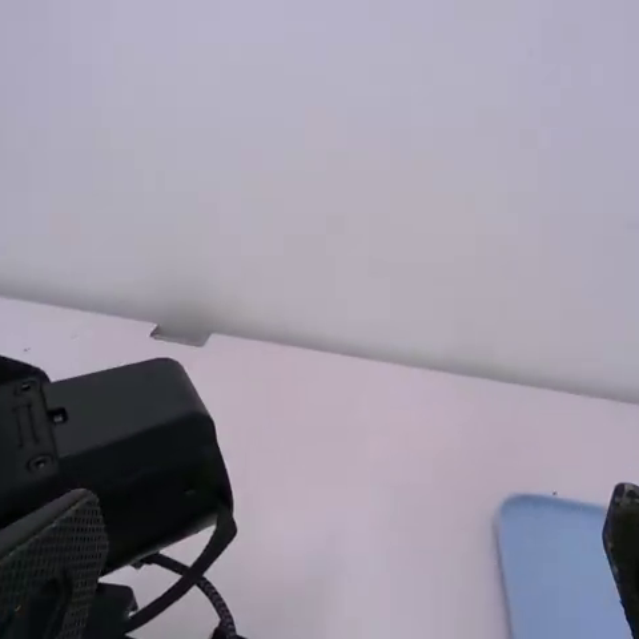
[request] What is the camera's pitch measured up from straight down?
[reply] 58°
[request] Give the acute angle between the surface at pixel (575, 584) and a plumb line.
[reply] 89°
